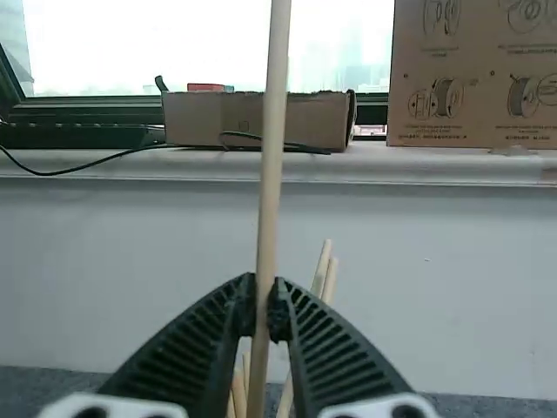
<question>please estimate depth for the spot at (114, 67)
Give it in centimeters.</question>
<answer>72.7 centimeters, roughly.</answer>
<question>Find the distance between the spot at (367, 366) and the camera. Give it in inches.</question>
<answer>3.4 inches.</answer>
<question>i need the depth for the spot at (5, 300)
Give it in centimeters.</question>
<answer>Around 48.5 centimeters.</answer>
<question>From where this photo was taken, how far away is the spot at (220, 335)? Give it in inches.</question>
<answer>Estimated at 3.8 inches.</answer>
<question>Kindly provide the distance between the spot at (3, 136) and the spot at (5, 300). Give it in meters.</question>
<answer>Roughly 0.206 meters in a straight line.</answer>
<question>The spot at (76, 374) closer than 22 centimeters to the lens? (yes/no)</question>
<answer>No</answer>
